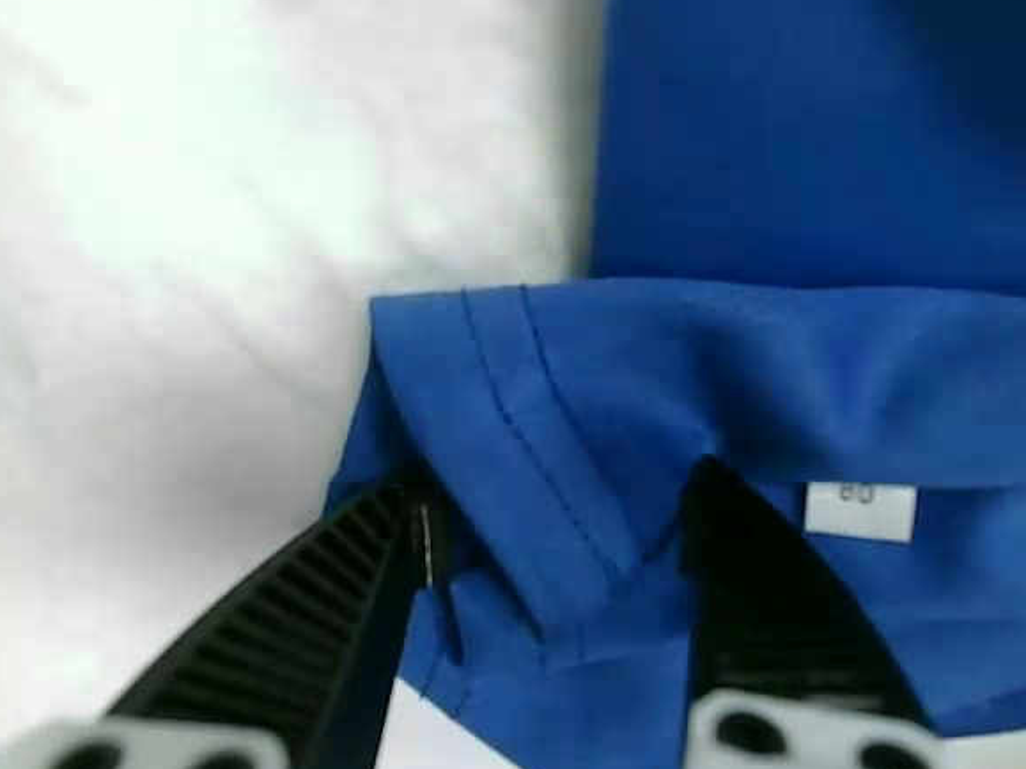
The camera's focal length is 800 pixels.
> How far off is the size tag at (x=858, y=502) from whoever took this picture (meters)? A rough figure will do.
0.13 m
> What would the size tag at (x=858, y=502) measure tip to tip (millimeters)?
18 mm
